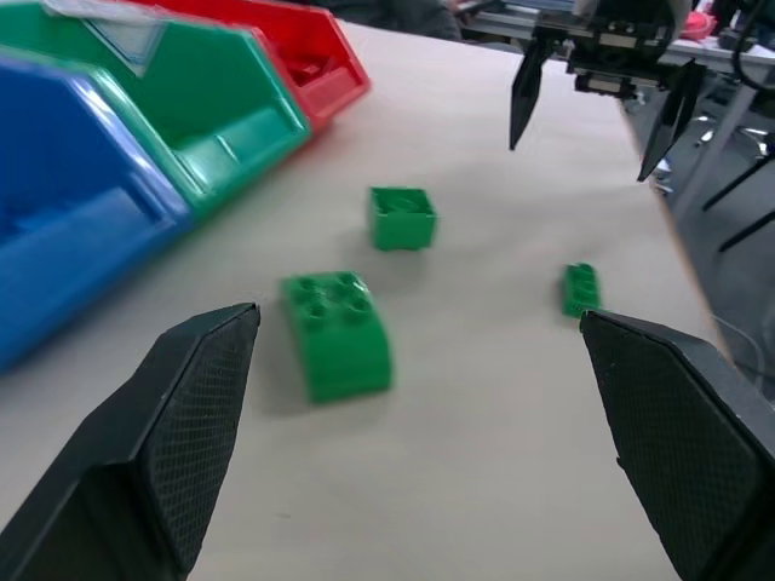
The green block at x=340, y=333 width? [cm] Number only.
2.9
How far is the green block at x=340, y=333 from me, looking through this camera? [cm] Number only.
15.8
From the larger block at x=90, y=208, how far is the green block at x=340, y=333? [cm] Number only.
8.9
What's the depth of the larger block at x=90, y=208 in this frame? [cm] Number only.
15.1
